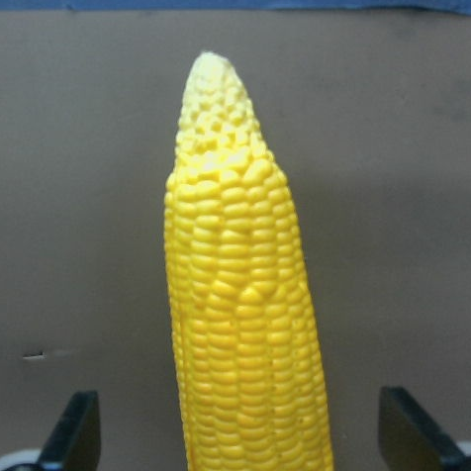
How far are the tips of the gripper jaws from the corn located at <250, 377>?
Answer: Distance is 0.032 m.
